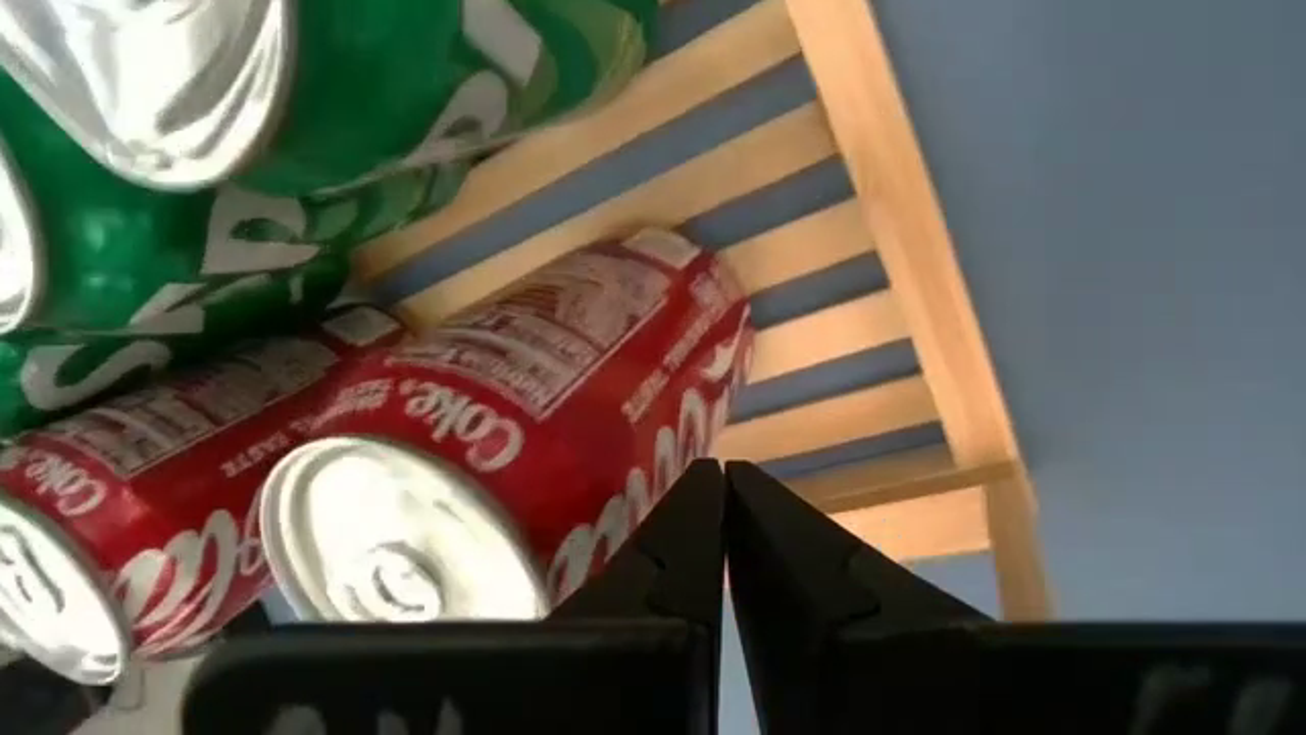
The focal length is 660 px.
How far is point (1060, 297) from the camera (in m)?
0.172
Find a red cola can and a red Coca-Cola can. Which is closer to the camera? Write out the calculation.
Red cola can: at (511, 431), depth ≈ 11.2 cm
Red Coca-Cola can: at (133, 568), depth ≈ 14.8 cm
Compare the depths: 11.2 < 14.8
Closer to the camera: red cola can
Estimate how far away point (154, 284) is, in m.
0.118
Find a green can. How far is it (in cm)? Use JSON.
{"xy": [62, 368], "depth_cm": 15.2}
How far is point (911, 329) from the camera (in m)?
0.174
